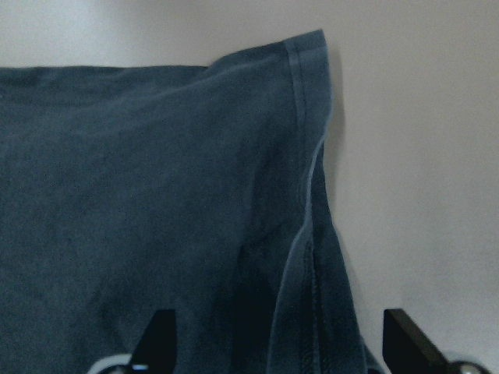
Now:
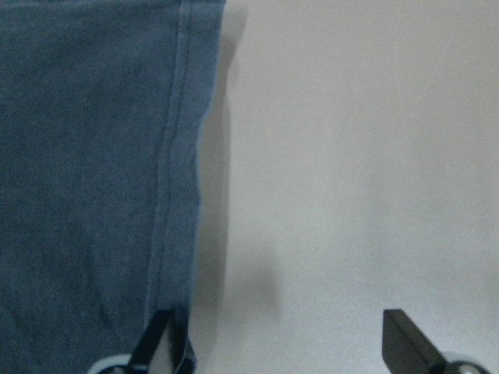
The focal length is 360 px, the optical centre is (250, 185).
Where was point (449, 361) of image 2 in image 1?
on the gripper
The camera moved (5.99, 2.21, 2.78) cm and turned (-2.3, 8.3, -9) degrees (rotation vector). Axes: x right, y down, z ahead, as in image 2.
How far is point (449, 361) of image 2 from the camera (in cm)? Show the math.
In image 1: it moves with the camera, so can't triangulate
Depth by eye ≈ 10.9 cm
